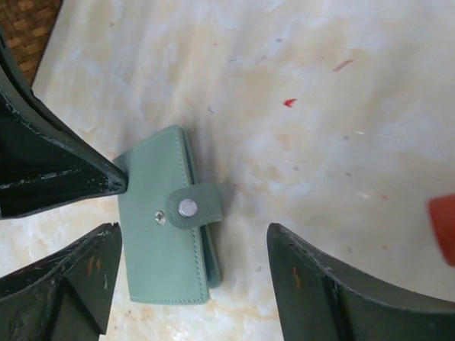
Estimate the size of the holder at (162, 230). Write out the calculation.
Physical span ~ 10.6 cm
Edges: (163, 129), (180, 304)
Span in pixels = sqrt((180 - 163)**2 + (304 - 129)**2) = 176 px
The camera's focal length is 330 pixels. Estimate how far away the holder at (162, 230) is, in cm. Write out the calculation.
Distance = focal length * physical span / span in pixels = 330 * 10.6 / 176 = 19.9 cm
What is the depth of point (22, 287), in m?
0.078
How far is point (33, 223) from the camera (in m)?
0.343
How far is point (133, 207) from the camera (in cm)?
22.5
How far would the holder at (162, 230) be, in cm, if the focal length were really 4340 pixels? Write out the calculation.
Distance = focal length * physical span / span in pixels = 4340 * 10.6 / 176 = 261.4 cm
